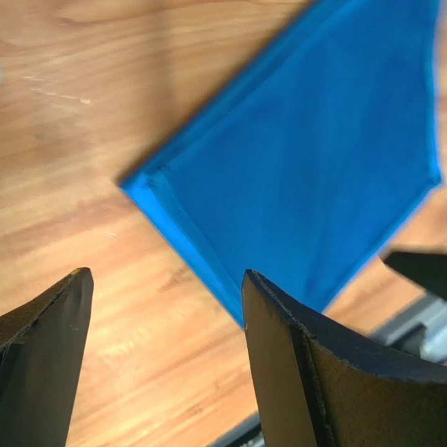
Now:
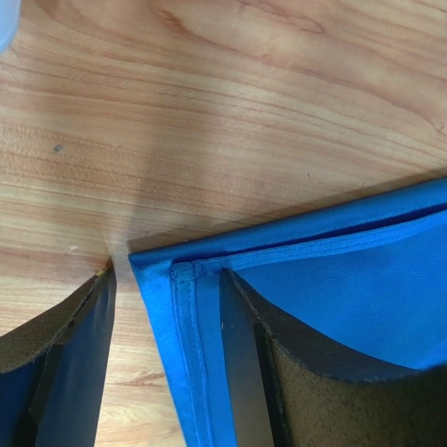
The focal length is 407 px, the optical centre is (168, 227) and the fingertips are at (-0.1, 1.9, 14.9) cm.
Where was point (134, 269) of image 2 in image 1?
[126, 192]
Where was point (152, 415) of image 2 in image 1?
[196, 304]
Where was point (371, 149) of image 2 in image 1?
[226, 37]
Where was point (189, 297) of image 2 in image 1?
[170, 194]
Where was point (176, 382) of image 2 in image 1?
[196, 263]
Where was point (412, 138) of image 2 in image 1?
[246, 17]
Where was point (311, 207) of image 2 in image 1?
[212, 94]
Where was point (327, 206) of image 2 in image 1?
[220, 89]
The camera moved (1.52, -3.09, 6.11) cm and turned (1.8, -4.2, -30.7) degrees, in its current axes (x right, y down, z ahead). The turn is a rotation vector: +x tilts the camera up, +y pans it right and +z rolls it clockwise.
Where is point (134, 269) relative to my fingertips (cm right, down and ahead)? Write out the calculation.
In image 1: (126, 192)
Lens distortion: small
Corrected for the turn = (126, 192) rotated by (-1.8, 4.2, 30.7) degrees = (175, 196)
Shift in y = 196 - 269 = -73 px
Pixels from centre = 196 - 227 = -31 px
Depth = (focal length * move down - pixels from centre * move ahead) / shift = (407 * (-3.09) - (-31) * 6.11) / (-73) = (-1257.63 - (-189.41)) / (-73) = -1068.22 / (-73) = 14.6 cm
Right of the camera = (x - centre x) * depth / focal length = (134 - 168) * 14.6 / 407 = -1.2 cm
Down from the camera = (y - centre y) * depth / focal length = (269 - 227) * 14.6 / 407 = 1.5 cm
From the fingertips = (right, down, depth) - fingertips = (-1.2, 1.5, 14.6) - (-0.1, 1.9, 14.9) = (-1.1, -0.4, -0.3) cm
Between the fingers? yes
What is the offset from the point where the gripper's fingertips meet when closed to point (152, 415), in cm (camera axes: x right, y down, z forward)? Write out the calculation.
In image 1: (196, 304)
Lens distortion: small
Corrected for the turn = (196, 304) rotated by (-1.8, 4.2, 30.7) degrees = (178, 328)
Shift in y = 328 - 415 = -87 px
Pixels from centre = 328 - 227 = 101 px
Depth = (focal length * move down - pixels from centre * move ahead) / shift = (407 * (-3.09) - 101 * 6.11) / (-87) = (-1257.63 - 617.11) / (-87) = -1874.74 / (-87) = 21.5 cm
Right of the camera = (x - centre x) * depth / focal length = (152 - 168) * 21.5 / 407 = -0.8 cm
Down from the camera = (y - centre y) * depth / focal length = (415 - 227) * 21.5 / 407 = 9.9 cm
From the fingertips = (right, down, depth) - fingertips = (-0.8, 9.9, 21.5) - (-0.1, 1.9, 14.9) = (-0.7, 8.0, 6.6) cm
Between the fingers? no
